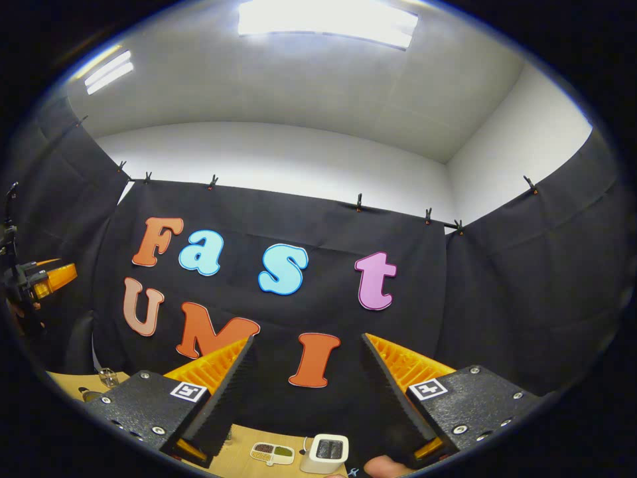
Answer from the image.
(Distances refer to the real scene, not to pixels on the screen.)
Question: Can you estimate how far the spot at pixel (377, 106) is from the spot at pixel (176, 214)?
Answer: 171.1 centimetres

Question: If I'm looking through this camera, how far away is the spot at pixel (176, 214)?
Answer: 77.1 centimetres

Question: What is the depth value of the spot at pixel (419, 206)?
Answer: 162.2 centimetres

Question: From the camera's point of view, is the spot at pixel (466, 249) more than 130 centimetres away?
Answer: no

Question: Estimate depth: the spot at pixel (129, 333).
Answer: 52.4 centimetres

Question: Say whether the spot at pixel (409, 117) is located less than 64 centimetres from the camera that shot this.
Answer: no

